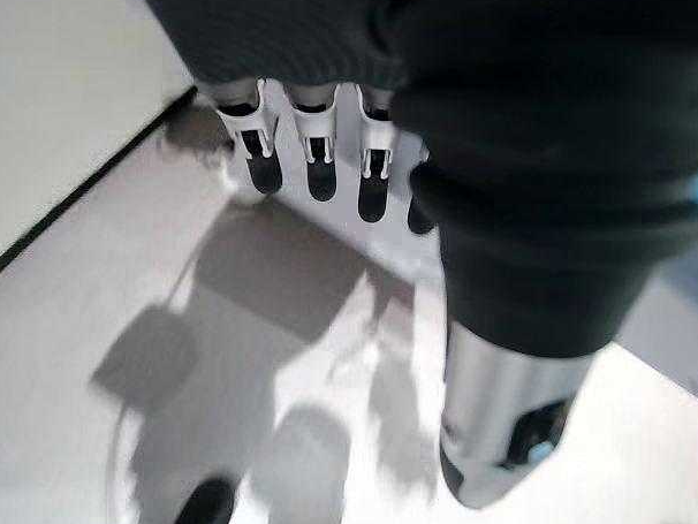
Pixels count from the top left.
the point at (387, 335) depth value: 73.8 centimetres
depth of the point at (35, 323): 53.7 centimetres
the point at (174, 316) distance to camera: 60.7 centimetres
